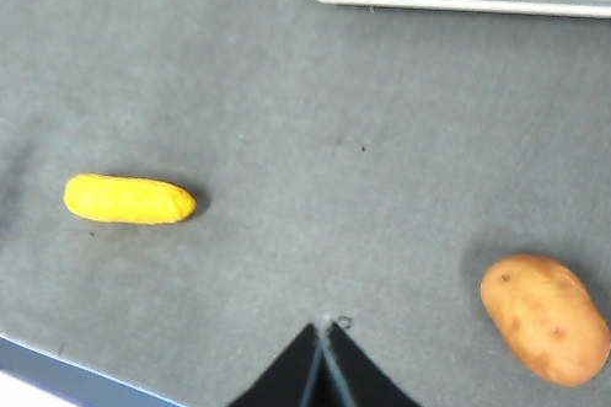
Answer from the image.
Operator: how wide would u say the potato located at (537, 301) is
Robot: Roughly 5.9 cm
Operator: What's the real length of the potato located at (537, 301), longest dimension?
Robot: Roughly 8.9 cm
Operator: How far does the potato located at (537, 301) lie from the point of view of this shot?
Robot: Roughly 35.0 cm
